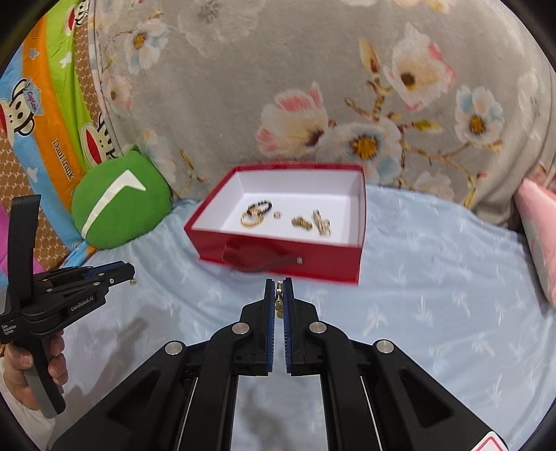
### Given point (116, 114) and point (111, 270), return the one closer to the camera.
point (111, 270)

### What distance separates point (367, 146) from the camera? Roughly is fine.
44 cm

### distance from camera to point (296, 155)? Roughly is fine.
50 cm

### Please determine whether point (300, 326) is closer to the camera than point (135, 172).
yes

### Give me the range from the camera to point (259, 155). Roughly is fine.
52 cm

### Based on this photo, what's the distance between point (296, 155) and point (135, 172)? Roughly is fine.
49 cm

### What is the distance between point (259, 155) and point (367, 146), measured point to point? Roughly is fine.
27 cm

